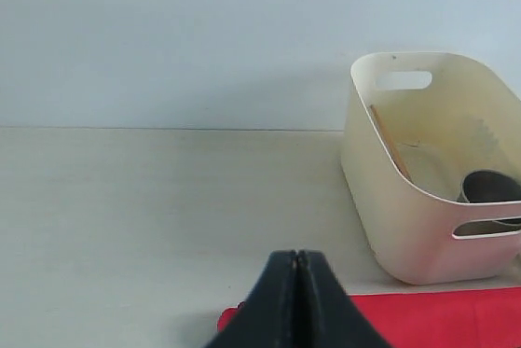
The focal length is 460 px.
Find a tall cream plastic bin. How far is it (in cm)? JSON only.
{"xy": [462, 124], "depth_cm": 60.4}
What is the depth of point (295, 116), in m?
0.650
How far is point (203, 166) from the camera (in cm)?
60.1
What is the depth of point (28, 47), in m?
0.550
